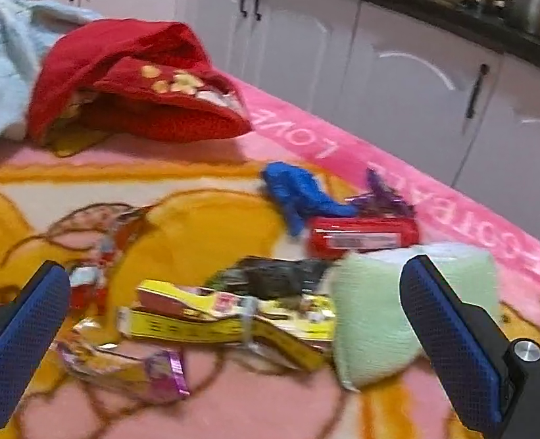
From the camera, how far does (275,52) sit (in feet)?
3.852

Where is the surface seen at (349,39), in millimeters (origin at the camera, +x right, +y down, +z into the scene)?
(217, -460, 971)

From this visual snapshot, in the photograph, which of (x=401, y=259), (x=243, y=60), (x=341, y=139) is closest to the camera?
(x=401, y=259)

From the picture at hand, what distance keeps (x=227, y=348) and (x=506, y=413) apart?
199 millimetres

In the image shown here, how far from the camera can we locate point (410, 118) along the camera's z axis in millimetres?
932

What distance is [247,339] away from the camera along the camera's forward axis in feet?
0.773

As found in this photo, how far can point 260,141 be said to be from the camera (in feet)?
1.507

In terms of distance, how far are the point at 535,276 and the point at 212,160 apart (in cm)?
36.1

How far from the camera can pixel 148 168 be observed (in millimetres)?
374

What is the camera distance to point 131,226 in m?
0.287

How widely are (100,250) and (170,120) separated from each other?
18.4 cm

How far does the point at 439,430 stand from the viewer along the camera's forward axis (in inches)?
8.54

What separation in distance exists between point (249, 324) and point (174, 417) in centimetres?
7.0

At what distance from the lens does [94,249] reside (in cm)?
27.0

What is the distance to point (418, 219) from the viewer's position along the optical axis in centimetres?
39.8

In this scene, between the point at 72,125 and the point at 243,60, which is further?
the point at 243,60

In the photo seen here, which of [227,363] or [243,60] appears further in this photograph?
[243,60]

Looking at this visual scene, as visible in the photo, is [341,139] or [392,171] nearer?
[392,171]

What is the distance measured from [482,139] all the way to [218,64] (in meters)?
0.955

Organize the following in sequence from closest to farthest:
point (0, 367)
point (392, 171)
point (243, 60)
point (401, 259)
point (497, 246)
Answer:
point (0, 367) < point (401, 259) < point (497, 246) < point (392, 171) < point (243, 60)

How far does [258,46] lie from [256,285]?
1.127m

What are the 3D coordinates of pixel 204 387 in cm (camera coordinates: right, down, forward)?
(-3.5, 9.8, 21.9)

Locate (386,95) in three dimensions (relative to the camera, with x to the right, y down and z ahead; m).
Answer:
(0.298, -0.303, 0.956)
